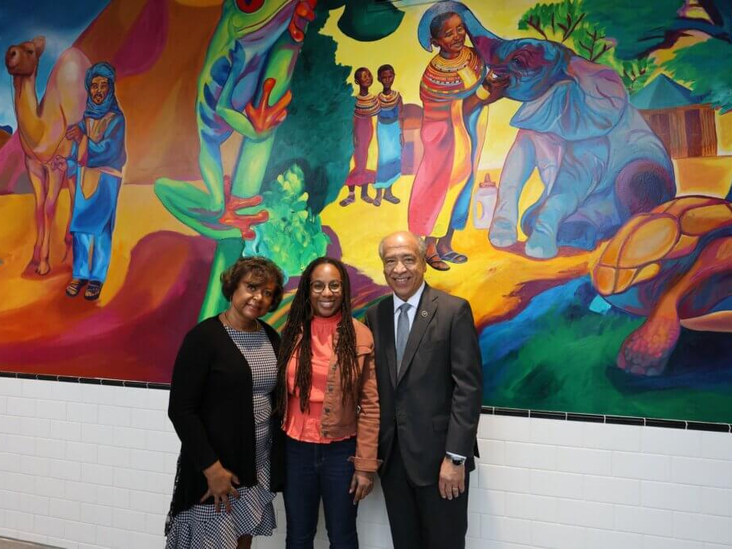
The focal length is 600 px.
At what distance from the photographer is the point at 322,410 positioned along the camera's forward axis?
2.47 m

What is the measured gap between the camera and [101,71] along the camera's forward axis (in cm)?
355

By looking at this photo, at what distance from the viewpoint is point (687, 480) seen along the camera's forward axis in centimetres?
249

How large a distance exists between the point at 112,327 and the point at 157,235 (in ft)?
2.02

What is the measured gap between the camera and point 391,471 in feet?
8.14

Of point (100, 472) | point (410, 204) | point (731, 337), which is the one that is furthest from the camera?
point (100, 472)

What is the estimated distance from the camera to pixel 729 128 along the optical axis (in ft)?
8.03

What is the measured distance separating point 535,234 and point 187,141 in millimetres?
1962

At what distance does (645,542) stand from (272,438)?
1.67 meters

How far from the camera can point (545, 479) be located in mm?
2690

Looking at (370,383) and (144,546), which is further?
(144,546)

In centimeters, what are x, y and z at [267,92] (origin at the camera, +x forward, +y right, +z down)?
(321, -52, -98)

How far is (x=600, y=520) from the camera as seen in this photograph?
2.61 meters

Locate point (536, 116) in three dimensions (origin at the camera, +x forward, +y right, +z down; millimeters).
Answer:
(2714, 780, -721)

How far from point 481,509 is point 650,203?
1579 mm

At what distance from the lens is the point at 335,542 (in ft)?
8.38

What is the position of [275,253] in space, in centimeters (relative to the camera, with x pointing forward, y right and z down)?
(315, -48, -11)

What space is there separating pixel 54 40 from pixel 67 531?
2944 millimetres

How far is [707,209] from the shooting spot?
2.47m

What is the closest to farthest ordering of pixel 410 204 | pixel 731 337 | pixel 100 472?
pixel 731 337 → pixel 410 204 → pixel 100 472

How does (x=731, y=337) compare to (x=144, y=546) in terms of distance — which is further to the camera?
(x=144, y=546)

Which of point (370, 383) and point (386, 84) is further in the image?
point (386, 84)

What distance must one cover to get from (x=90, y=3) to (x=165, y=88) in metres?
0.79
